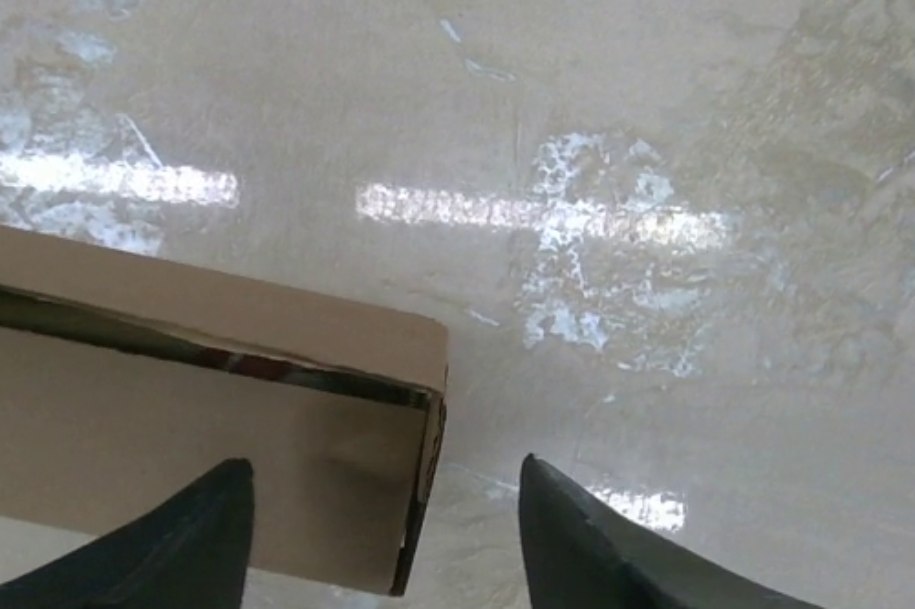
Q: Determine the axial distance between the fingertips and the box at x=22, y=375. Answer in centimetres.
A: 2.9 centimetres.
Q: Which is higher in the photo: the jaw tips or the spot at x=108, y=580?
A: The jaw tips.
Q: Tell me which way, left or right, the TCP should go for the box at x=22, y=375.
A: Left.
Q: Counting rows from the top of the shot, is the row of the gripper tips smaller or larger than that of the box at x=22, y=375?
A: Larger.
